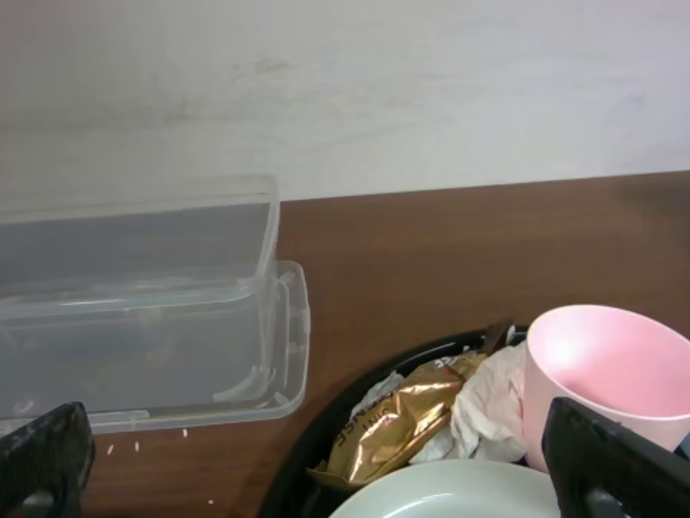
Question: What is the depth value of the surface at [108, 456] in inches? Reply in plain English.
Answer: Looks like 11.3 inches.

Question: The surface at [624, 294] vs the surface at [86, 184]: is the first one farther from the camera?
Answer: No.

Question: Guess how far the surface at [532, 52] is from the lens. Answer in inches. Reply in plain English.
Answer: 22.4 inches, roughly.

